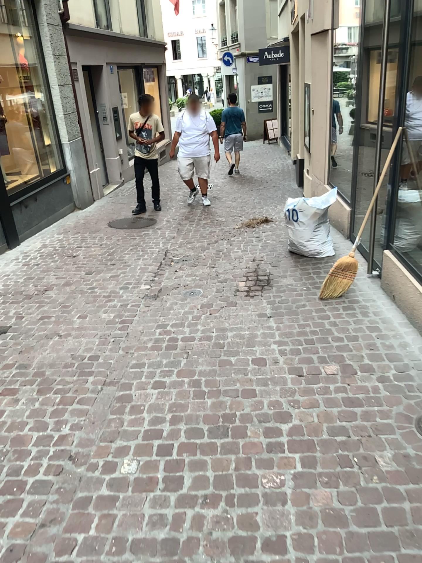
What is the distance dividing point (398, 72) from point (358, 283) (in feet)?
5.34

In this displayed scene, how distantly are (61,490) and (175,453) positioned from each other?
1.73ft

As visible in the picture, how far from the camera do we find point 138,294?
4.18m

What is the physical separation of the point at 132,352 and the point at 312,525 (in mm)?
1743

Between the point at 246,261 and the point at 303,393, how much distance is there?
2.30 meters

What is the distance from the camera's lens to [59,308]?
4.01 meters

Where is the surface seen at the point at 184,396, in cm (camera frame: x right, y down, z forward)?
(-14, 68, 267)

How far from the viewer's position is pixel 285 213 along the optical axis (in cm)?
465

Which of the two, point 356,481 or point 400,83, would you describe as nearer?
point 356,481

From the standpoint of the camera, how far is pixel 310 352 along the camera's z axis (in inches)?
118

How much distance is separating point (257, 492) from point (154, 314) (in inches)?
78.6

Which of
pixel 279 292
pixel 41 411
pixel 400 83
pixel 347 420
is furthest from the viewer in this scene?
pixel 279 292

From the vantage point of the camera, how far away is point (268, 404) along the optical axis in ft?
8.27

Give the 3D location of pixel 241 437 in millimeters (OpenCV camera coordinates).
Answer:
(155, 791, 2291)

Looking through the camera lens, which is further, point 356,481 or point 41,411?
point 41,411

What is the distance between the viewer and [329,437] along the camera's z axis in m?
2.25

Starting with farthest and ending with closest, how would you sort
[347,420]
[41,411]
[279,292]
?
[279,292] > [41,411] > [347,420]

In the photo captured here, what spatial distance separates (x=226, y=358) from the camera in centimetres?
302

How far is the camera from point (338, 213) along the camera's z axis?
4.62m

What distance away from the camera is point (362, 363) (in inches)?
111

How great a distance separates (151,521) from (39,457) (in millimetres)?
715

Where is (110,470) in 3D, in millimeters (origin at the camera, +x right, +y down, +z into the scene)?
(-460, 896, 2156)
